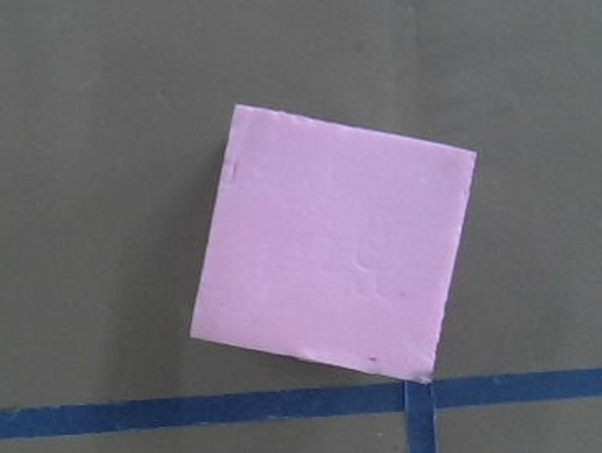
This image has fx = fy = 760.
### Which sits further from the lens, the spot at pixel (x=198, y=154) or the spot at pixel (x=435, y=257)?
the spot at pixel (x=198, y=154)

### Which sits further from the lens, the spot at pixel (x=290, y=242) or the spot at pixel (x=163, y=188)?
the spot at pixel (x=163, y=188)

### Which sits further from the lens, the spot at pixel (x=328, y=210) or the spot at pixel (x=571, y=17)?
the spot at pixel (x=571, y=17)

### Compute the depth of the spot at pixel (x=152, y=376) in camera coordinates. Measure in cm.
approx. 24.6cm

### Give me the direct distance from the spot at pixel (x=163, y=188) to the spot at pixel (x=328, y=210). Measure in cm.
approx. 7.6cm

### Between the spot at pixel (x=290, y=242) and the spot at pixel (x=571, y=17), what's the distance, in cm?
approx. 13.8cm

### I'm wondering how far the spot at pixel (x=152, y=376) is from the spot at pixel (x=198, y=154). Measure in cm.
approx. 7.4cm

